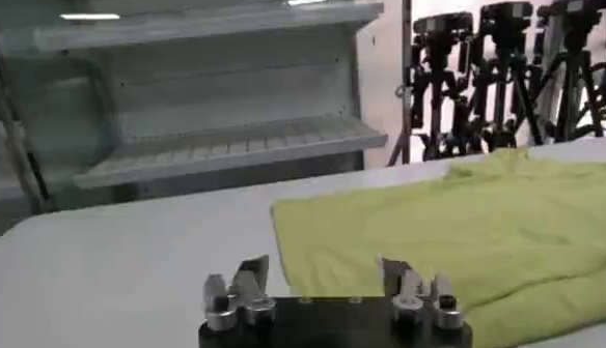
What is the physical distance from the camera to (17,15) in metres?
0.83

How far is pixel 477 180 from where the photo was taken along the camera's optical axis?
49.2 centimetres

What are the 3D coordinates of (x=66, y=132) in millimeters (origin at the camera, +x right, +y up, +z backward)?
(-666, 118, -962)

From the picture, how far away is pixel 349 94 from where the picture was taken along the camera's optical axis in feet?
4.41

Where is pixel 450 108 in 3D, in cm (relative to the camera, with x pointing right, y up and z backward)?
(51.8, 23.0, -120.2)

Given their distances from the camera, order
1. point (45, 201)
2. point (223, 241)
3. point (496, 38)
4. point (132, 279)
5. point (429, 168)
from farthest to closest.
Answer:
point (496, 38), point (45, 201), point (429, 168), point (223, 241), point (132, 279)

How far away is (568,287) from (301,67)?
1146 millimetres

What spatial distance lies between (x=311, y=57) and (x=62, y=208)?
929 mm

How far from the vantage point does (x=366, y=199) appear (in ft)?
1.53

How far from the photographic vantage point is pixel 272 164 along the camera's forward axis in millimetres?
1315

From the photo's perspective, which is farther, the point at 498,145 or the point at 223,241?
the point at 498,145

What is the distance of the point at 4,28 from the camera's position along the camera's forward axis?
77.7 centimetres

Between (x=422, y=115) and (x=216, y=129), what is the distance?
0.78 meters

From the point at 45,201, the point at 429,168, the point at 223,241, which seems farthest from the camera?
the point at 45,201

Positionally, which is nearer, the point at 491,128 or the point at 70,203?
the point at 70,203

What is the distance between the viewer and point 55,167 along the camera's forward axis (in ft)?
2.90

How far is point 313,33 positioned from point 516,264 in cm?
113.1

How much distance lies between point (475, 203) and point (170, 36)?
0.81 metres

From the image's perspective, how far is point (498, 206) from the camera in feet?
1.36

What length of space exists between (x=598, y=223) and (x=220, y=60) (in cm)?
116.3

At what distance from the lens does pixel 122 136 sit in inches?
49.40

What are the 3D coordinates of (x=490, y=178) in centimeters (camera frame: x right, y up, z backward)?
(27.2, -0.7, -49.6)

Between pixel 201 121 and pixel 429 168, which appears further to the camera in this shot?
pixel 201 121
